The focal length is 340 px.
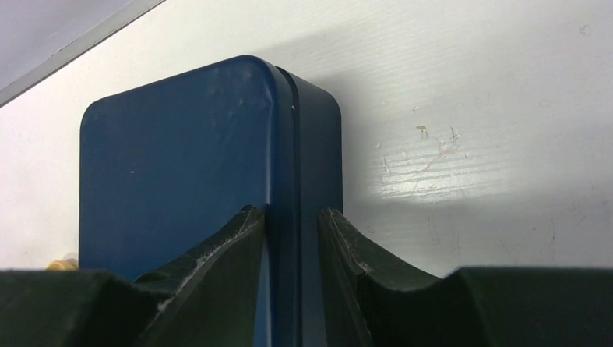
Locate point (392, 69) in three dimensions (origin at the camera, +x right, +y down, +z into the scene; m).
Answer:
(0.049, -0.060, 0.196)

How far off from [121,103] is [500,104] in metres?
0.220

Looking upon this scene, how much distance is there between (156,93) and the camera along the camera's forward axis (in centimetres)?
19.5

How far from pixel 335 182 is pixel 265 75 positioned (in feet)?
0.241

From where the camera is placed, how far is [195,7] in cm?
28.0

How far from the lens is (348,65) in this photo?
210 mm

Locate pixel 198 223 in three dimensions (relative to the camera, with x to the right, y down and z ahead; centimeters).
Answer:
(-5.6, 2.6, 17.3)

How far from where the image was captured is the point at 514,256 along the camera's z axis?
0.163 meters

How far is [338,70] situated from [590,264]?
160 millimetres

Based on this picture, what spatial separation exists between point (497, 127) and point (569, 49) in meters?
0.044

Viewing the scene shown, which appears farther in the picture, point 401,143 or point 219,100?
point 401,143

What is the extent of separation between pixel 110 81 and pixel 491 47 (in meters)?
0.343

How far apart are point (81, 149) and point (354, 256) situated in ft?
0.755

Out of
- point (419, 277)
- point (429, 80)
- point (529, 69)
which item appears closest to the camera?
point (419, 277)

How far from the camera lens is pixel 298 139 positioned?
0.527ft

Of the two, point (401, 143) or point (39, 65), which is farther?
point (39, 65)

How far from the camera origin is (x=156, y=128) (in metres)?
0.193

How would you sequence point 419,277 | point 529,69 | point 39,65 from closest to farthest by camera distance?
point 419,277 → point 529,69 → point 39,65

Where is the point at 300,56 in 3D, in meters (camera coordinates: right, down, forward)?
(-0.004, -0.079, 0.227)

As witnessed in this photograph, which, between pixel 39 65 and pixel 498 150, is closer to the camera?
pixel 498 150

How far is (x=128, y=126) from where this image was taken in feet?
0.678

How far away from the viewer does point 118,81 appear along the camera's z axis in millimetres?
334

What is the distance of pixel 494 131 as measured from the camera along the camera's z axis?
0.169 meters
